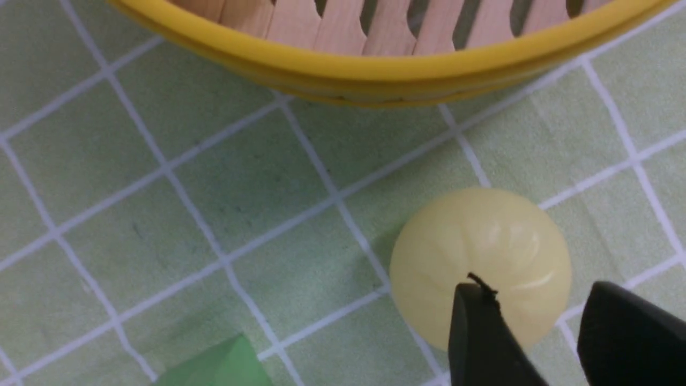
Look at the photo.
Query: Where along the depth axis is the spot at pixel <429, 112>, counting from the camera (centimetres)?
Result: Around 16.9 centimetres.
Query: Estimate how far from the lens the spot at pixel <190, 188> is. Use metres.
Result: Somewhere near 0.176 metres.
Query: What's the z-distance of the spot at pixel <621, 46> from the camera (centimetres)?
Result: Depth: 16.3 centimetres.
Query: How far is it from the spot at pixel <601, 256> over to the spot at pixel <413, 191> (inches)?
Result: Roughly 2.8 inches in a straight line.
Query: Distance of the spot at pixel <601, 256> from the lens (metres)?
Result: Maybe 0.172 metres.
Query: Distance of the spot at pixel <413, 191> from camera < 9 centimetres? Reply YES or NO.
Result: NO
